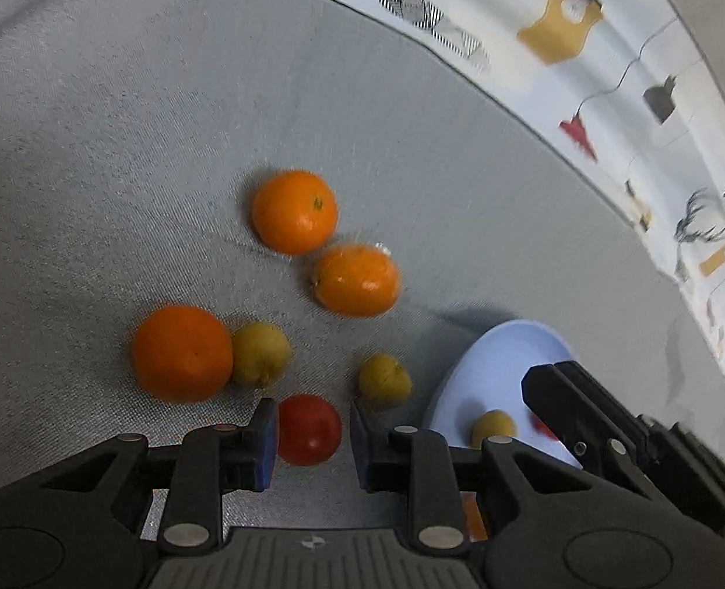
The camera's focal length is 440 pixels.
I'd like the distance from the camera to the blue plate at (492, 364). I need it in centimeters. approximately 26.8cm
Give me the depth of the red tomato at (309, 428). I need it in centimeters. approximately 14.9cm
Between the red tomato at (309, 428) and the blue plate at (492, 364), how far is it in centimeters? approximately 15.7cm
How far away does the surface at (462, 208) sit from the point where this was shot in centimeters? approximately 29.1cm
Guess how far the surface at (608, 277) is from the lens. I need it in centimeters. approximately 40.6cm
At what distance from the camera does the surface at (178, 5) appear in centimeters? approximately 19.0cm
